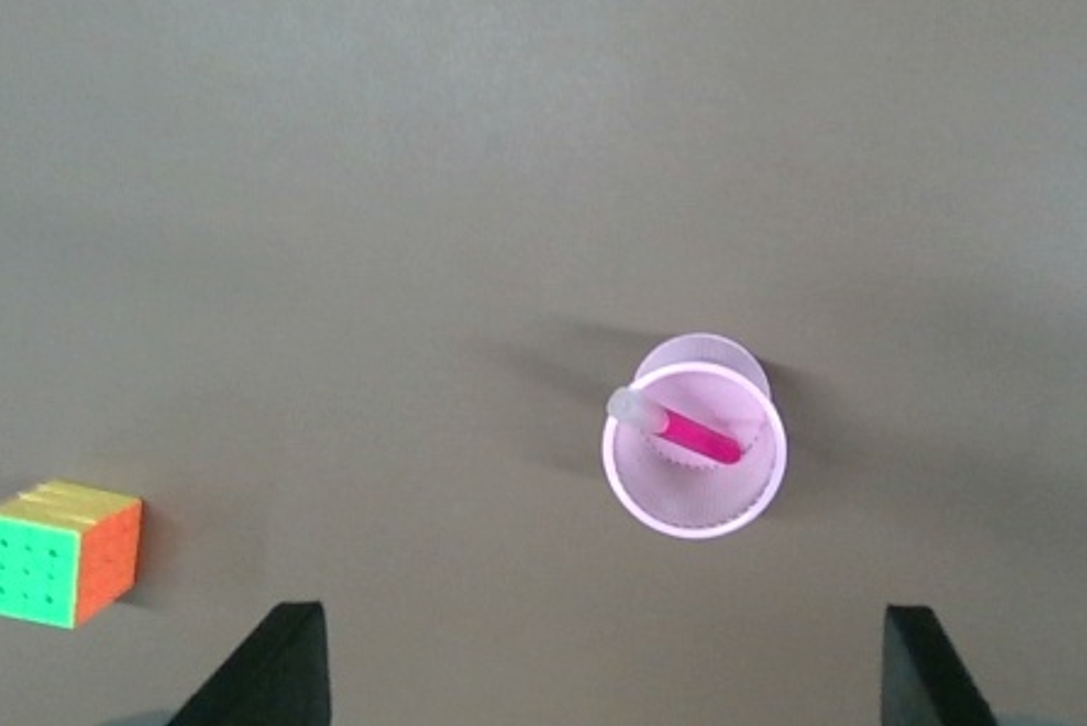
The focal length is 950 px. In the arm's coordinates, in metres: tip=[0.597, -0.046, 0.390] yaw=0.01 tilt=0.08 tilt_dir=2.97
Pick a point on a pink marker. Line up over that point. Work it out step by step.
Pink marker: at (628, 407)
Going straight down, the gripper lands at: (700, 361)
Offset right in the image ≈ -0.029 m
Offset up in the image ≈ -0.006 m
Image right, in the arm's axes = (cos(yaw), sin(yaw)) = (cos(0.01), sin(0.01)) = (1.000, 0.010)
Image up, in the arm's axes = (-sin(yaw), cos(yaw)) = (-0.010, 1.000)
Move = offset right × image right + offset up × image up = -0.029 × (1.000, 0.010) + (-0.006) × (-0.010, 1.000) = (-0.029, -0.006) m
Goal = tip + move = (0.597, -0.046) + (-0.029, -0.006) = (0.568, -0.052) m
Distance to move = √((-0.029)² + (-0.006)²) = 0.030 m
Lined up before the move (within 0.02 m)? 0.030 ≥ 0.02, so no
